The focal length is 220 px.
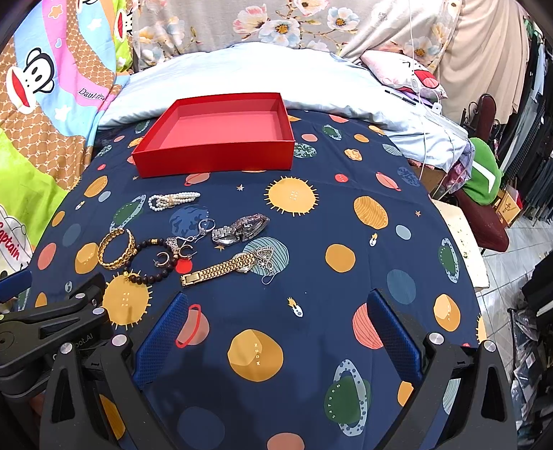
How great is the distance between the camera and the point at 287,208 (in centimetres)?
27.3

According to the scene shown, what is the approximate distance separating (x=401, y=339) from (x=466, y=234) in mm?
865

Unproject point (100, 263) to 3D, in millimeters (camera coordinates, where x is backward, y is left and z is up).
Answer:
(-203, 214, -45)

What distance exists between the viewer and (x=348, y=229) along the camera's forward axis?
0.848ft

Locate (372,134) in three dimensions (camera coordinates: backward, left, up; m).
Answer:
(-0.443, -0.217, 0.206)

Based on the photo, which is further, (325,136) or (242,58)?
(242,58)

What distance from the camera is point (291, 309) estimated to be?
19.4cm

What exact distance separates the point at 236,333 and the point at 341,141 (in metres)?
0.38

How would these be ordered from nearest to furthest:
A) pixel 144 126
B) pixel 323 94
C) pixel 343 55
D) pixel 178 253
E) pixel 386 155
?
pixel 178 253
pixel 386 155
pixel 144 126
pixel 323 94
pixel 343 55

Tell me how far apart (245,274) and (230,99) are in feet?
1.32

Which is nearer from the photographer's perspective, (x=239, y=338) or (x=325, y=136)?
(x=239, y=338)

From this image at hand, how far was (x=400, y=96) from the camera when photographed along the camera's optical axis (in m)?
0.68

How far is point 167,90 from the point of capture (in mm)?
495

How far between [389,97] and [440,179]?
0.34 m

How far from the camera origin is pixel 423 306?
195mm

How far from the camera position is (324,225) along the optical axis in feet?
0.85

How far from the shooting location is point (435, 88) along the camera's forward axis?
71.1 centimetres

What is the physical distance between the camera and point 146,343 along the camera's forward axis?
0.07 meters

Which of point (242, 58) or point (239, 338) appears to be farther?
point (242, 58)

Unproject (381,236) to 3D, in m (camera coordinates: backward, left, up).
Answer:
(-0.255, -0.131, -0.013)

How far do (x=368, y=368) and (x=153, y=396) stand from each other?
0.20 meters

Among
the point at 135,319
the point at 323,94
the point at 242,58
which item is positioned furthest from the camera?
the point at 242,58

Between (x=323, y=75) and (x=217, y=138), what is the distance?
60.3 cm
